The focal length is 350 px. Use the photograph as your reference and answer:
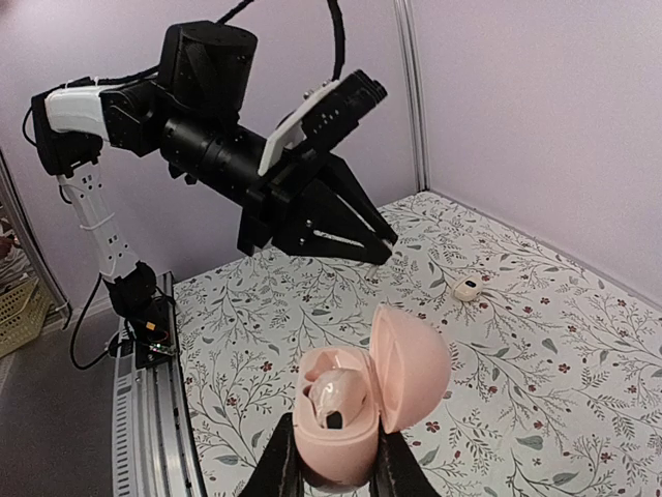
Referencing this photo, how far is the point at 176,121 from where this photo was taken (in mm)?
253

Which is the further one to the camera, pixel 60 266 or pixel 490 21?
pixel 60 266

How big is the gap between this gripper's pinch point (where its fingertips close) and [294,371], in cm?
41.4

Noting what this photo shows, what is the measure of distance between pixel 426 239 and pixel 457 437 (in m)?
0.45

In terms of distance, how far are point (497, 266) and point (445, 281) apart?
0.11 metres

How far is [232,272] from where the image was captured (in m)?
0.75

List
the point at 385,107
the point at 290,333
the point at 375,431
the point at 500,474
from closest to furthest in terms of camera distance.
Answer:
the point at 375,431 → the point at 500,474 → the point at 290,333 → the point at 385,107

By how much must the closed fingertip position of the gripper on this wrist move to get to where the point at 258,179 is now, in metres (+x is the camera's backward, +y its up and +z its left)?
(-0.139, 0.098, 0.052)

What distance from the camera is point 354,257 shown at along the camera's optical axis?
0.892 ft

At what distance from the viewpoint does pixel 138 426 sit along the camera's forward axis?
0.42 m

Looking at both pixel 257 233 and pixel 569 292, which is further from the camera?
pixel 569 292

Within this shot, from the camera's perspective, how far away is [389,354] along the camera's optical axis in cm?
8.1

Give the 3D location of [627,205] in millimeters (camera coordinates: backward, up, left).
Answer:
(-447, 70, -497)

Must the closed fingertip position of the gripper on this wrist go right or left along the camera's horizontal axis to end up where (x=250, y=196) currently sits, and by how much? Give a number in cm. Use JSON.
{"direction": "left", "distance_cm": 5.5}

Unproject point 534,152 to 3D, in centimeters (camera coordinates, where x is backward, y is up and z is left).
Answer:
(-60.6, 18.7, -40.1)

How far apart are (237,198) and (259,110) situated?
555 mm

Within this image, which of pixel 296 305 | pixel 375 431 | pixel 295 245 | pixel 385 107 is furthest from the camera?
pixel 385 107

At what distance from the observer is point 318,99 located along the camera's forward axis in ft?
0.64

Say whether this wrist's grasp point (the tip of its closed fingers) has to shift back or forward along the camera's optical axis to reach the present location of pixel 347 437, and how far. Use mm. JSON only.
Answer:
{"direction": "back", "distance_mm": 26}

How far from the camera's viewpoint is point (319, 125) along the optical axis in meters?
0.20

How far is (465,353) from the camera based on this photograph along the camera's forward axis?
1.489ft

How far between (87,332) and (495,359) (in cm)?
78.7

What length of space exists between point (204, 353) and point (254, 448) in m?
0.21

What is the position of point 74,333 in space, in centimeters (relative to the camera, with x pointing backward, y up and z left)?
(-56.1, -17.3, 51.3)

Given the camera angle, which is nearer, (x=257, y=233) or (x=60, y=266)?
(x=257, y=233)

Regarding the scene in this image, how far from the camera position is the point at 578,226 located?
55.9cm

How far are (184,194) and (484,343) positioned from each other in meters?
0.67
